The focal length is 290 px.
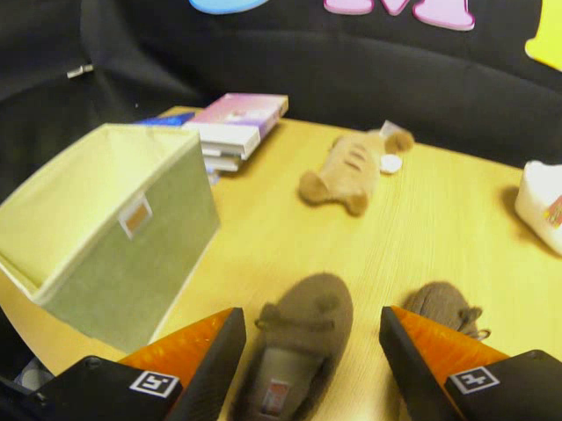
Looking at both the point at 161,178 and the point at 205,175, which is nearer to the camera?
the point at 161,178

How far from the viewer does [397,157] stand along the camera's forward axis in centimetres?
49.8

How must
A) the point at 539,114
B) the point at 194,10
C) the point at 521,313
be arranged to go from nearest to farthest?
1. the point at 521,313
2. the point at 539,114
3. the point at 194,10

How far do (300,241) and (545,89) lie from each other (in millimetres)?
743

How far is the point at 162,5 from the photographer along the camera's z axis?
618 mm

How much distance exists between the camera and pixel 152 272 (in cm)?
28.9

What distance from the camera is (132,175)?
0.432 meters

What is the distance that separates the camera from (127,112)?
3.131 feet

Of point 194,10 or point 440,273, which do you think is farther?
point 194,10

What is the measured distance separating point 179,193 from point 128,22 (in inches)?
36.02

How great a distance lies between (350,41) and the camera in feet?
1.835

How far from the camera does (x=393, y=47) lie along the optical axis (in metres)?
0.530

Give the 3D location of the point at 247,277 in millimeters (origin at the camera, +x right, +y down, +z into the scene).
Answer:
(-44, 99, 362)

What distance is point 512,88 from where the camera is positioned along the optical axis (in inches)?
18.63

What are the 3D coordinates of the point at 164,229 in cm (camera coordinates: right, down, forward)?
(-12.9, 2.5, 30.2)

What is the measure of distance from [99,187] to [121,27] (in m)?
0.814

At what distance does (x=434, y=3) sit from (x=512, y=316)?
713 millimetres

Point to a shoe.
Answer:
[293,360]
